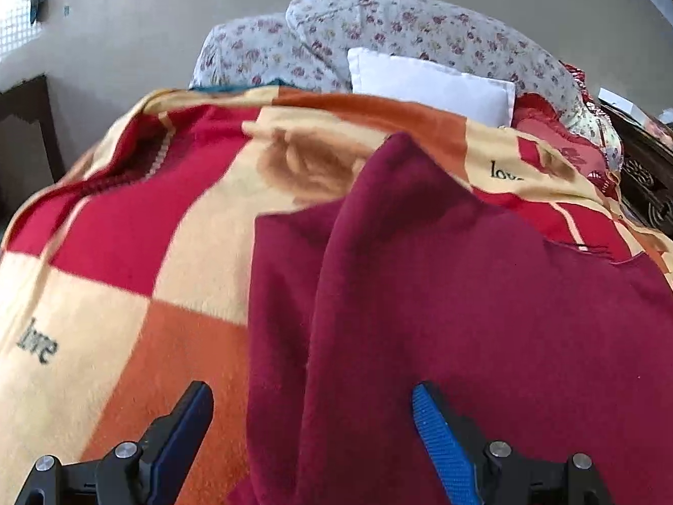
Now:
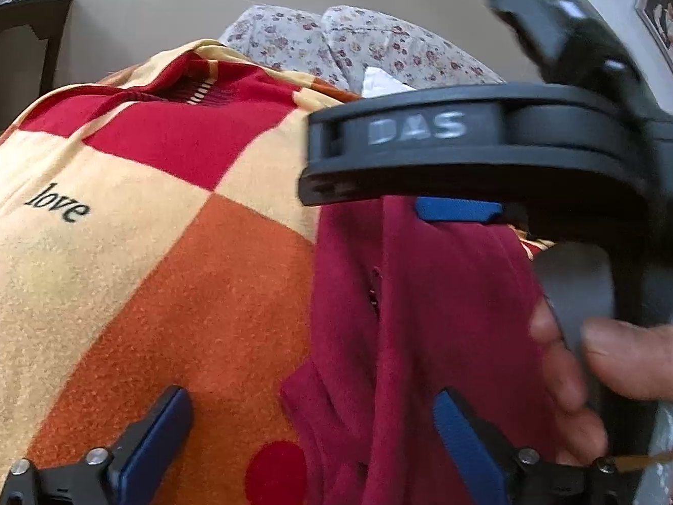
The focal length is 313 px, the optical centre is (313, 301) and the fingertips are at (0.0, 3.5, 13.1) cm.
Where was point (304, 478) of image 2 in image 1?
out of view
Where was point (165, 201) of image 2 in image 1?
[114, 320]
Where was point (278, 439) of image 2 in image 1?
out of view
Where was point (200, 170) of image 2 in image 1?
[140, 275]
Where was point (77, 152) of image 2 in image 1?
[47, 276]
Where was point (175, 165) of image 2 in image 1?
[119, 275]
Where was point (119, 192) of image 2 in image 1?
[78, 320]
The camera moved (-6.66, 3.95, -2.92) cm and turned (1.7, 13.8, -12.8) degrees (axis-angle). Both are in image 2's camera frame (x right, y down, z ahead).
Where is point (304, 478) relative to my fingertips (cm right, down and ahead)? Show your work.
Same point in image 1: out of view, so can't triangulate
Estimated depth ≈ 11.1 cm
Right of the camera ≈ -0.4 cm
Down from the camera ≈ 7.1 cm
From the fingertips = (right, down, depth) - fingertips = (-0.4, 7.1, 11.1) - (0.0, 3.5, 13.1) = (-0.4, 3.6, -2.0) cm
Would closing now pinch that exact spot? no
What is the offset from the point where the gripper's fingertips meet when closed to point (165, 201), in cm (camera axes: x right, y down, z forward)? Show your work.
Same point in image 1: (114, 320)
Lens distortion: too large to triangulate
Estimated depth ≈ 14.9 cm
Right of the camera ≈ -7.9 cm
Down from the camera ≈ -5.3 cm
From the fingertips = (right, down, depth) - fingertips = (-7.9, -5.3, 14.9) - (0.0, 3.5, 13.1) = (-7.9, -8.8, 1.8) cm
Would closing now pinch that exact spot? no
